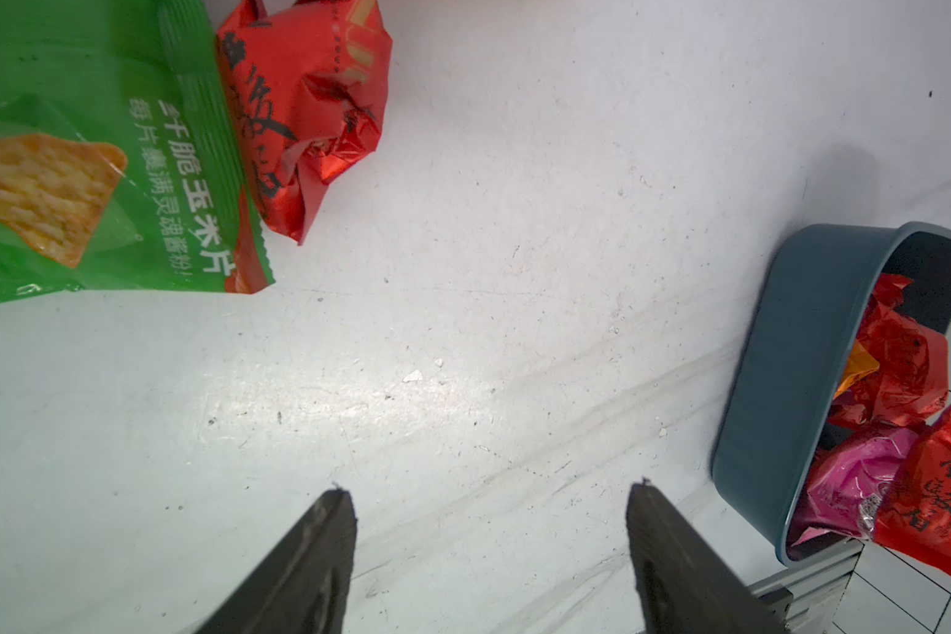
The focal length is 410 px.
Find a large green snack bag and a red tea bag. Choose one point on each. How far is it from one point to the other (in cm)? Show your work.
Large green snack bag: at (54, 161), depth: about 9.6 cm
Red tea bag: at (304, 61), depth: about 11.1 cm
Offset in the image plane: about 6.0 cm
Depth offset = 11.1 - 9.6 = 1.5 cm
Total distance = sqrt(offset in the image plane^2 + depth offset^2) = sqrt(6.0^2 + 1.5^2) = 6.2 cm
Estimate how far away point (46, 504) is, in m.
0.145
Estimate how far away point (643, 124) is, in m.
0.221
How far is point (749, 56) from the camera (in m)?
0.243
